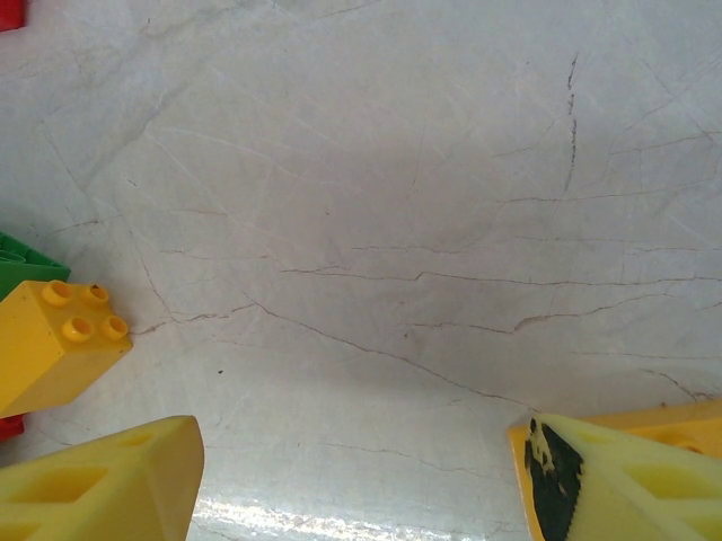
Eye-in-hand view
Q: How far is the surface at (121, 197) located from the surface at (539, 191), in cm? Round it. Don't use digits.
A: sixteen centimetres
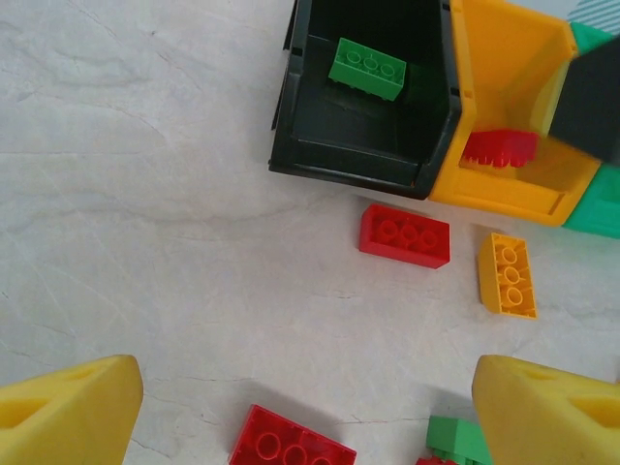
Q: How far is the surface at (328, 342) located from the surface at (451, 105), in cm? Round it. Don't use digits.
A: eighteen centimetres
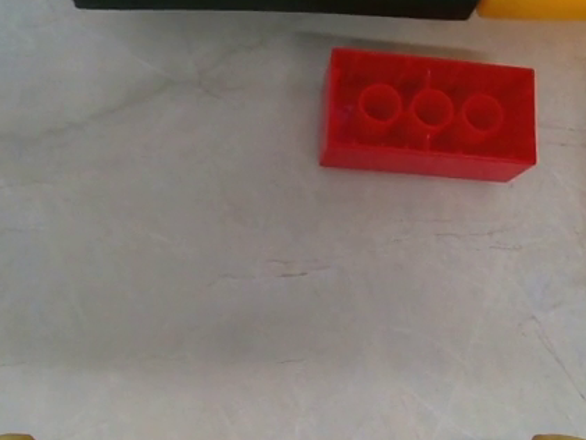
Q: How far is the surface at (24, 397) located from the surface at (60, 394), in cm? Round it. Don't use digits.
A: one centimetre
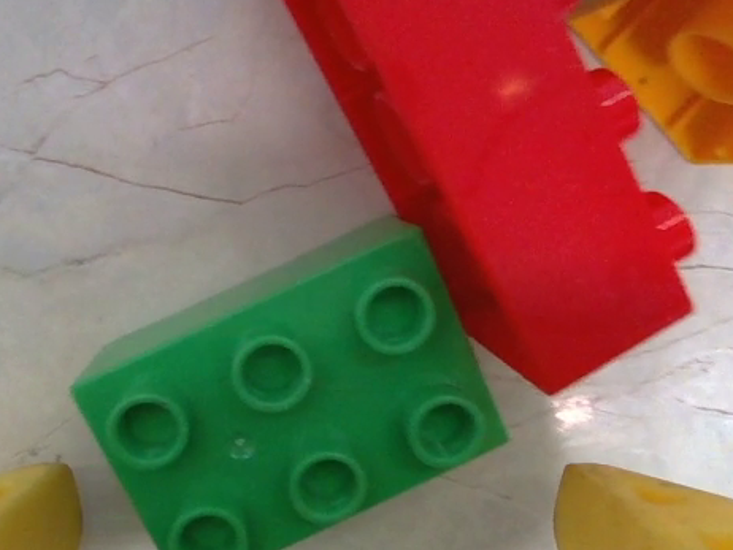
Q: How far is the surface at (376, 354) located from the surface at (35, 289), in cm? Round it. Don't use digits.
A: five centimetres
